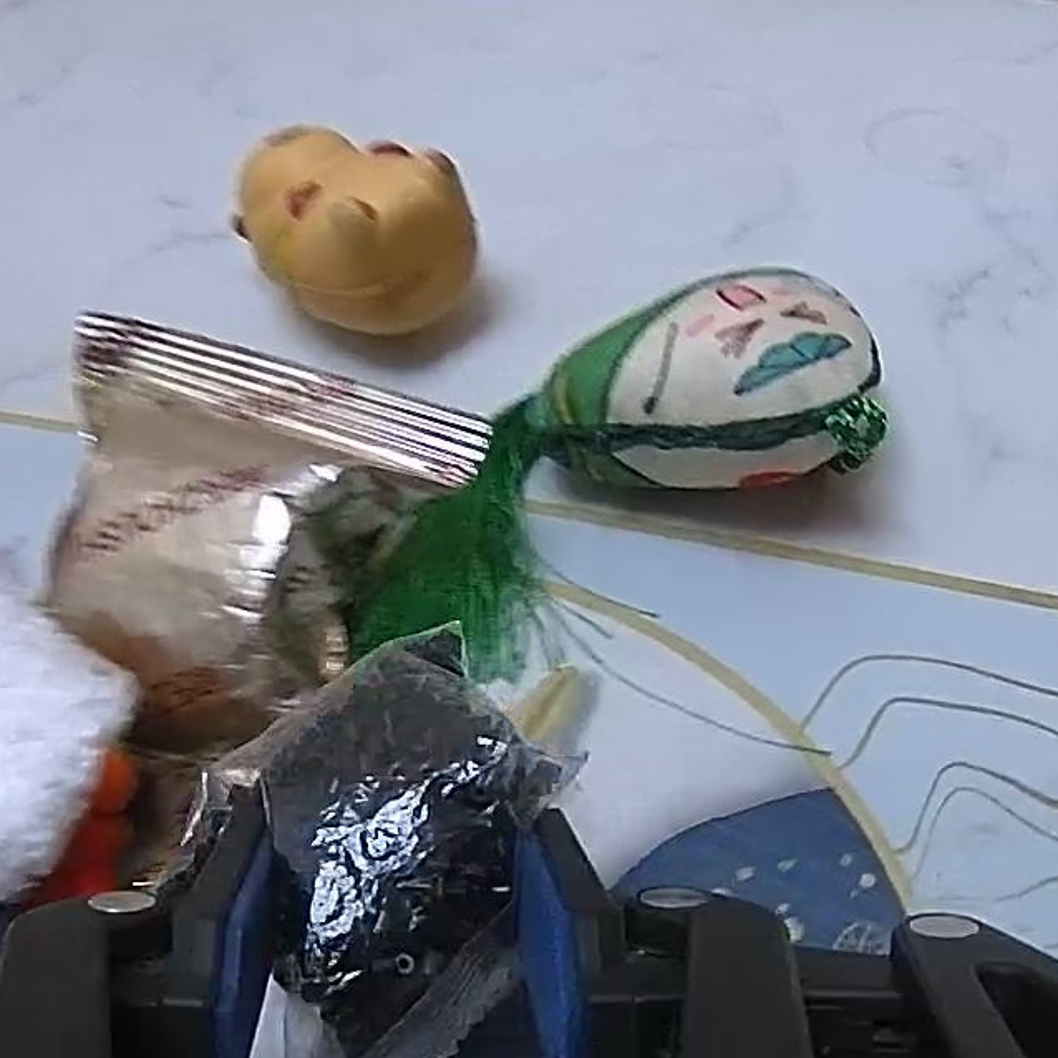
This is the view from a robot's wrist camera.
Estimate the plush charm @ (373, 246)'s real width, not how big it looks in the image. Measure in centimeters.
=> 4.7 cm, roughly.
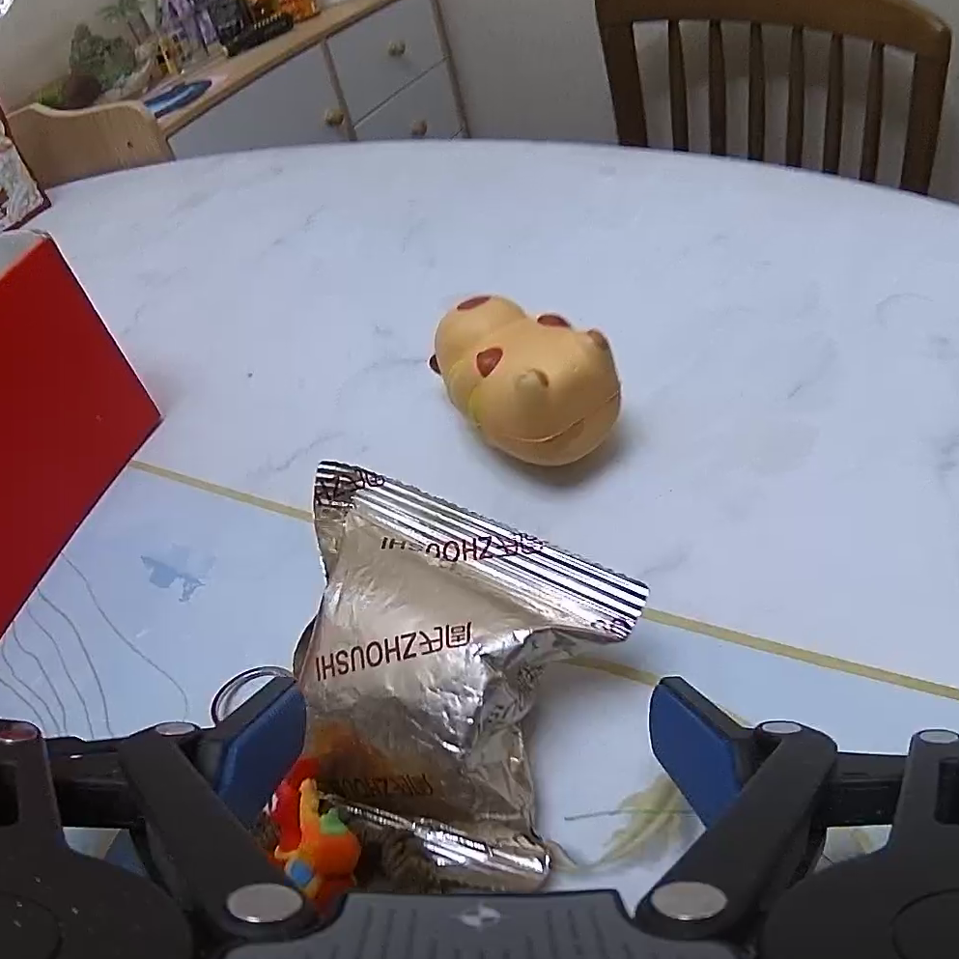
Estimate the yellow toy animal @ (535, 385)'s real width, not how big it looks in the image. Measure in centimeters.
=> 4.7 cm, roughly.
